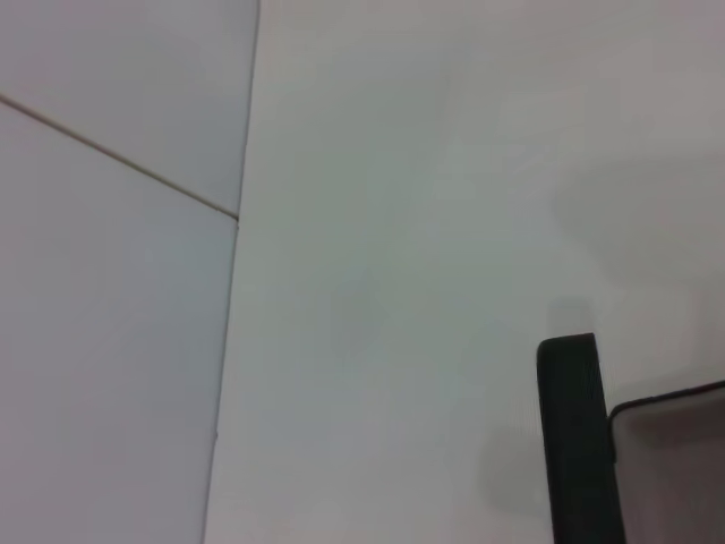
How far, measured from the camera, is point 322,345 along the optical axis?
0.373 metres

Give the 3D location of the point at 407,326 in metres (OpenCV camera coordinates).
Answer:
(0.026, 0.025, 0.338)

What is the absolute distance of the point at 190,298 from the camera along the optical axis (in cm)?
40.7

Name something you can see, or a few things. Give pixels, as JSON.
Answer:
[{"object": "case", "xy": [579, 442]}]

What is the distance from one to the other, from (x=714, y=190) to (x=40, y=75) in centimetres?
32.2

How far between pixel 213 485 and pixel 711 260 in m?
0.276

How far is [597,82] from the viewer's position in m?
0.311

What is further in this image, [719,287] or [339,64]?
[339,64]

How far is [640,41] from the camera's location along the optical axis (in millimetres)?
304

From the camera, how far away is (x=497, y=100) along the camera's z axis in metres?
0.347

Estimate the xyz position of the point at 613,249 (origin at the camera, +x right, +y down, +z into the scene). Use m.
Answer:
(0.104, -0.010, 0.281)

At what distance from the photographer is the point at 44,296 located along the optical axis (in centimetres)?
33.8

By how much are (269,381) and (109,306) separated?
95 millimetres

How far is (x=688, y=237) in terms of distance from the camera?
263mm

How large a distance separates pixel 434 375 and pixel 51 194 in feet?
0.694

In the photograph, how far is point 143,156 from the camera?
1.316ft

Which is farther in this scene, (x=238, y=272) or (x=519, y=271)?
(x=238, y=272)
